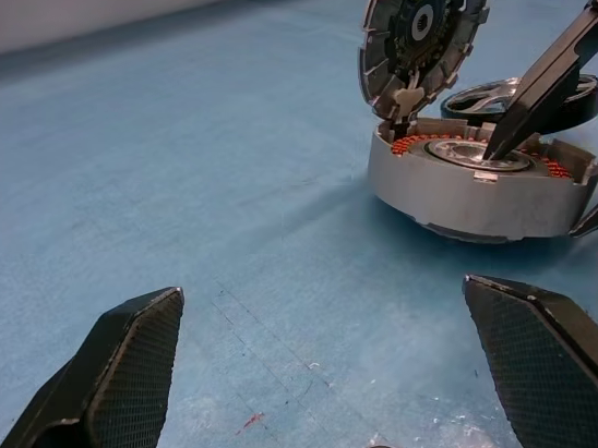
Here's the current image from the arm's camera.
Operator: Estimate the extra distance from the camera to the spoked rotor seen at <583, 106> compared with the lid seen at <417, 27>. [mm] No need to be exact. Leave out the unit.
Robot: 46
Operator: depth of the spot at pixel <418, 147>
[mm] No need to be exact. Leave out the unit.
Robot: 207
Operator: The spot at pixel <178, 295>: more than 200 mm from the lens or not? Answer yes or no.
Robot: No
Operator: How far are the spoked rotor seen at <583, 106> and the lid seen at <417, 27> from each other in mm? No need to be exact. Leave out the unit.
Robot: 114
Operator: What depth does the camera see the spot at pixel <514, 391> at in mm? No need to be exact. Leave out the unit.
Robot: 85
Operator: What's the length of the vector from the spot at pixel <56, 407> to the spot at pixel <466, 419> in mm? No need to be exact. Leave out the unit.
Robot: 124
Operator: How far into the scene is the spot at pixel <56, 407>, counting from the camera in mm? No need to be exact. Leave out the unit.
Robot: 61
